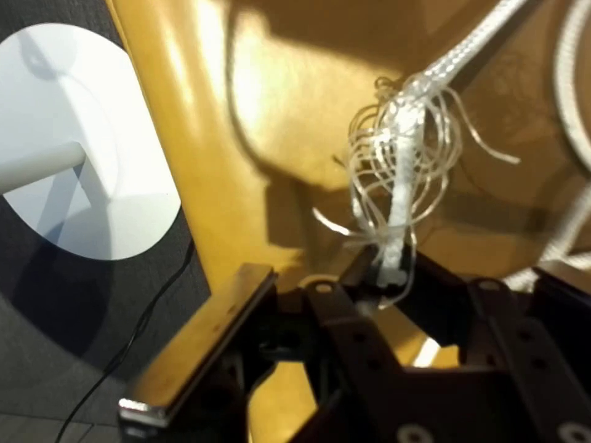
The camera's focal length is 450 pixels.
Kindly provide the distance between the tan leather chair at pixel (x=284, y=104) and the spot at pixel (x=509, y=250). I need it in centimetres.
11.4 cm
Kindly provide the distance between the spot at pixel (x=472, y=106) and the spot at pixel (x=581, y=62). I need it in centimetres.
3.8 cm
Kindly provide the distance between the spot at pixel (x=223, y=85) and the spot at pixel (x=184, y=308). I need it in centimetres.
110.1 cm
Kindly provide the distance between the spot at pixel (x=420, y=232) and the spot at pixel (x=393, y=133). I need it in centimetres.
6.4 cm
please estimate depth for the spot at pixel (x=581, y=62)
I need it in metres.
0.157 m
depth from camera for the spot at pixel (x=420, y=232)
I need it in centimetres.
19.9 cm
